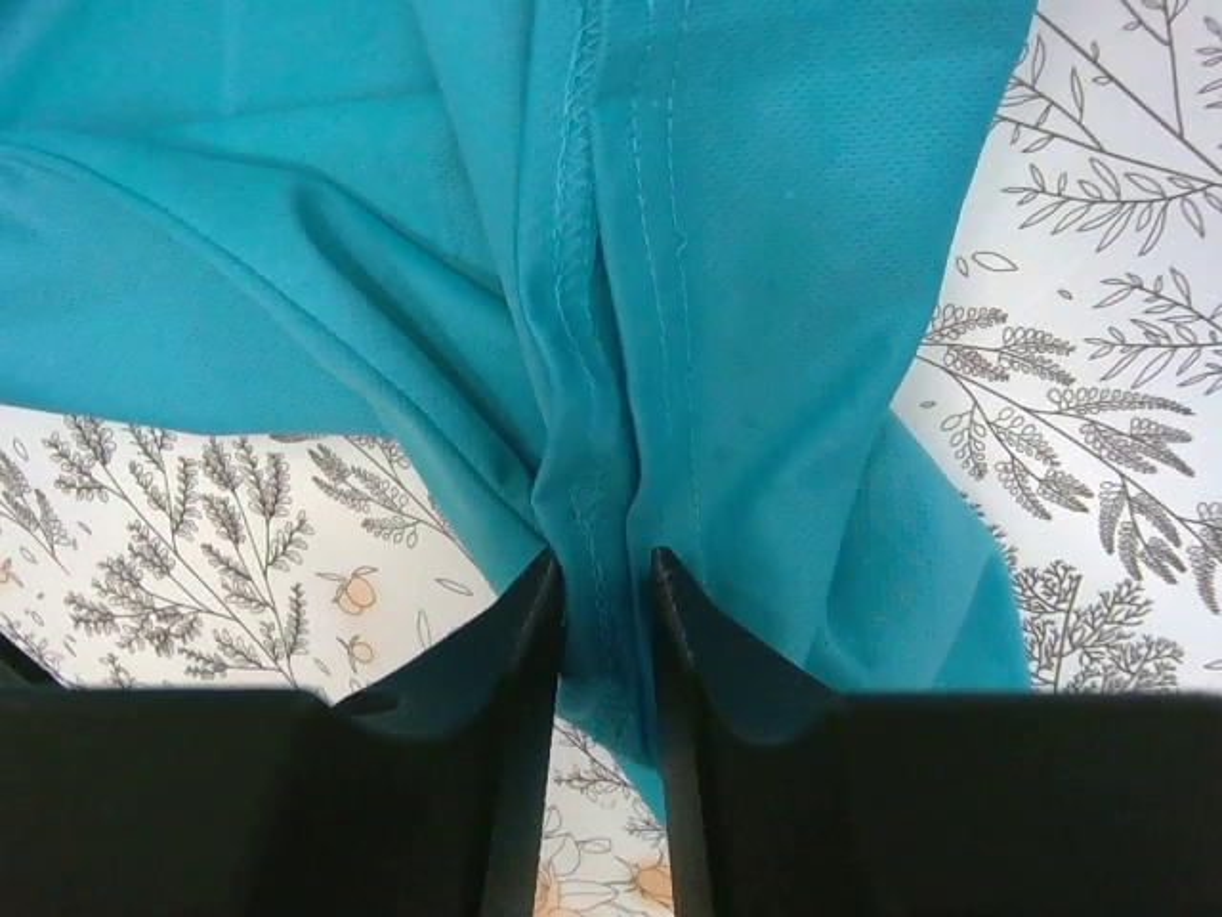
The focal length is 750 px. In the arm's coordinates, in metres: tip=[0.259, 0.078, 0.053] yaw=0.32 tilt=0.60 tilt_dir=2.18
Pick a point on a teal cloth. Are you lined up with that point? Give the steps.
Teal cloth: at (608, 253)
Where the gripper would land, going straight down: (604, 563)
Error right in the image ≈ 0.000 m
Error up in the image ≈ 0.060 m
Image right, in the arm's axes = (cos(yaw), sin(yaw)) = (cos(0.32), sin(0.32)) = (0.949, 0.315)
Image up, in the arm's axes = (-sin(yaw), cos(yaw)) = (-0.315, 0.949)
Move = error right * image right + error up * image up = 0.000 * (0.949, 0.315) + 0.060 * (-0.315, 0.949) = (-0.019, 0.057) m
Target = tip + move = (0.259, 0.078) + (-0.019, 0.057) = (0.240, 0.135) m
Length of the move = sqrt((-0.019)^2 + 0.057^2) = 0.060 m
Lined up (within 0.02 m)? 0.060 >= 0.02, so no
